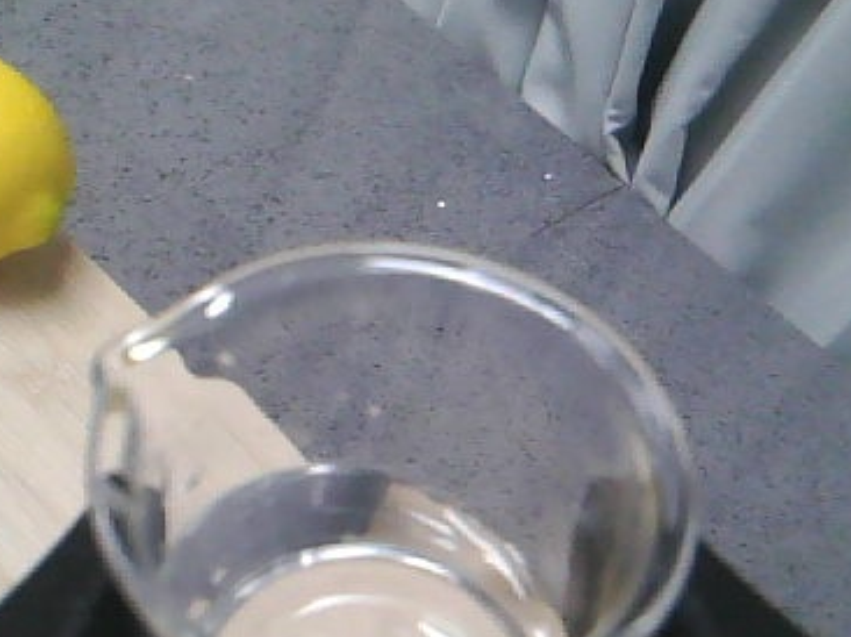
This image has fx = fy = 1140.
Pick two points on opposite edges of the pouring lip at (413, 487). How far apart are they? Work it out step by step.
Physical span ≈ 5.4 cm
Endpoints: (87, 487), (698, 487)
Span in pixels = 698 − 87 = 611 px
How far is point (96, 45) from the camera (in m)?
0.515
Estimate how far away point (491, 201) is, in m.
0.556
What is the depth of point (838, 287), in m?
0.592
